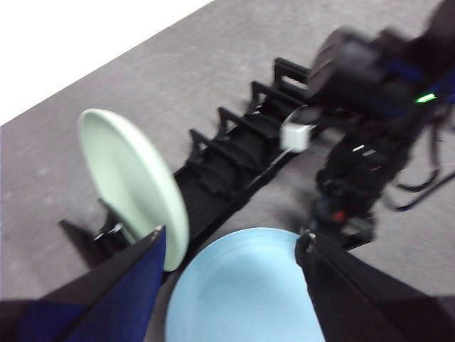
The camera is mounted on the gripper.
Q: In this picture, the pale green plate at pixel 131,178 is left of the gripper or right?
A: Left, I think.
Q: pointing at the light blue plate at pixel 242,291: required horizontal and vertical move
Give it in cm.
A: 1.1 centimeters to the right and 19.9 centimeters down should do it.
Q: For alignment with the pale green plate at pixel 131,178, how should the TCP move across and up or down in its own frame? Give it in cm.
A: The in-plane displacement from the gripper axis to the pale green plate at pixel 131,178 amounts to 12.7 centimeters to the left and 7.8 centimeters down.
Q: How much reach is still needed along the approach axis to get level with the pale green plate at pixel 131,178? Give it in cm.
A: About 26.1 centimeters.
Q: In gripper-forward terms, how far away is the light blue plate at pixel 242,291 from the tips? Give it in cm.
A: Approx. 19.8 centimeters.
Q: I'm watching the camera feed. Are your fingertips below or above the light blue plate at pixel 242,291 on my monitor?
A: The fingertips appear above the light blue plate at pixel 242,291 in the shot.
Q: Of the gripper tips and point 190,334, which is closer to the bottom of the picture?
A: Point 190,334 is nearer the bottom of the picture than the gripper tips.
